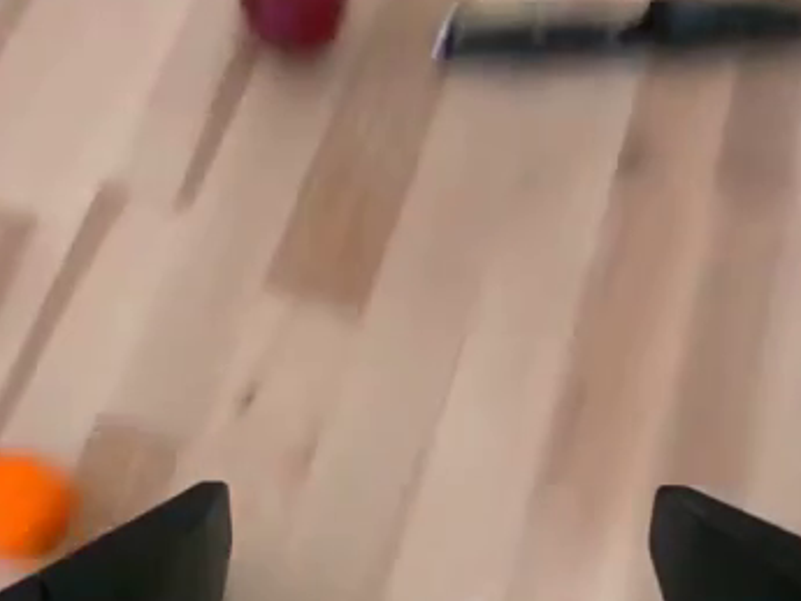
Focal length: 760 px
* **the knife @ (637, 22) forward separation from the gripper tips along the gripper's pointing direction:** 299 mm.
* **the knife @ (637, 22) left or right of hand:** Right.
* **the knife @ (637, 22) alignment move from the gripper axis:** 115 mm right, then 92 mm up.
